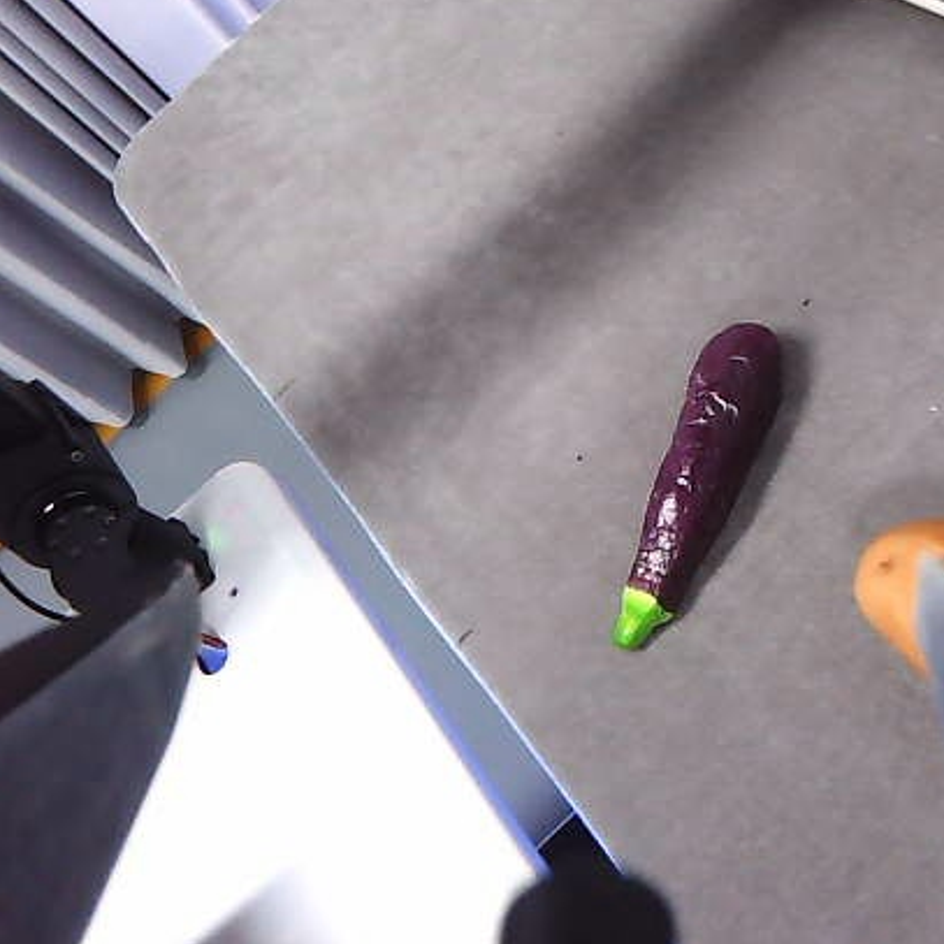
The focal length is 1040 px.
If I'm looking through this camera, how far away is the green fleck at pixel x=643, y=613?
19.0 inches
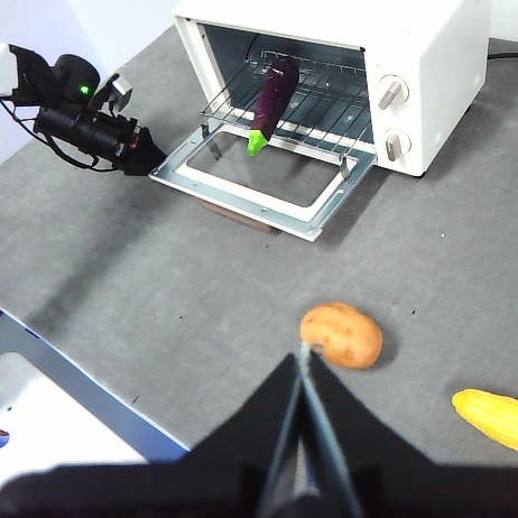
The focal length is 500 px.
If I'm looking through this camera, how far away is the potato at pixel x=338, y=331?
20.2 inches
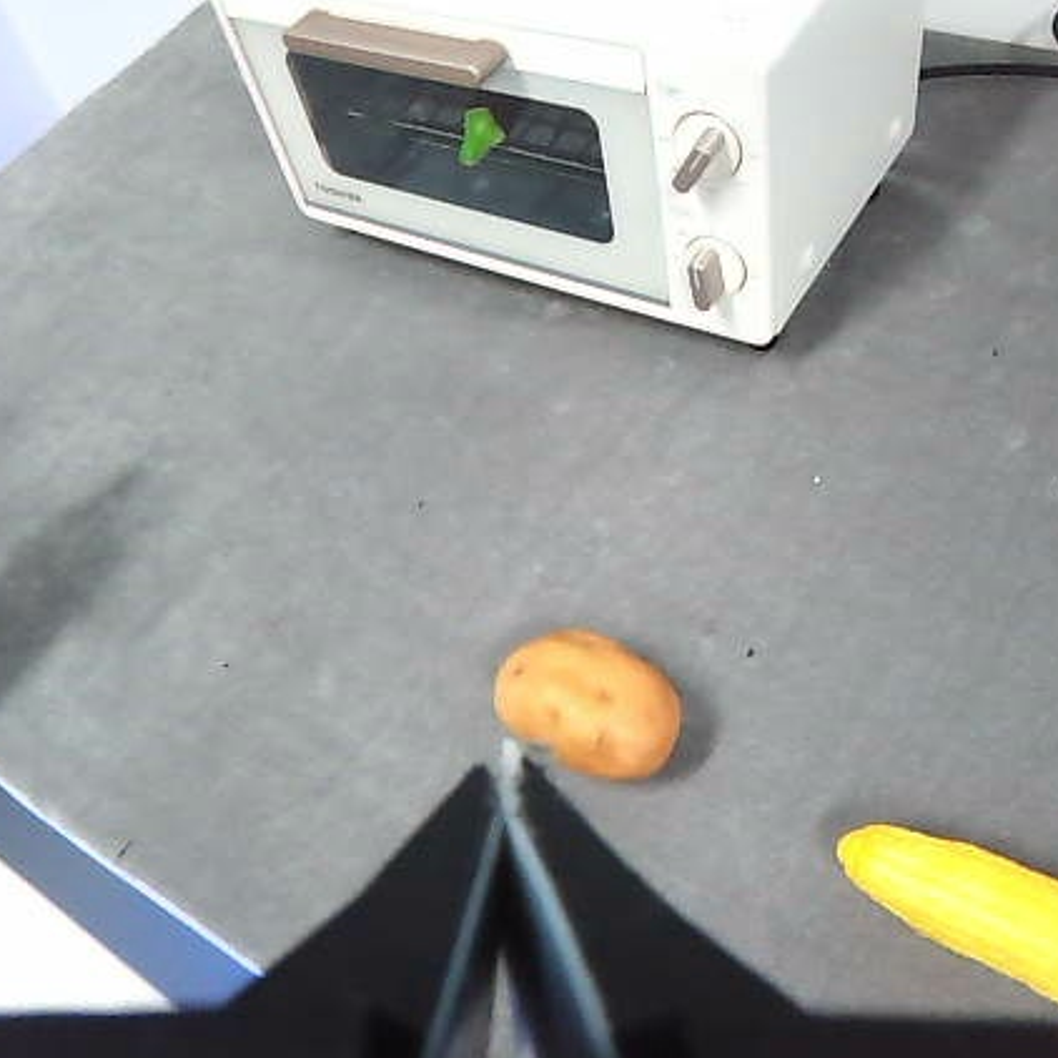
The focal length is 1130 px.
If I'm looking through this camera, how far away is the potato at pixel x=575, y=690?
20.0 inches
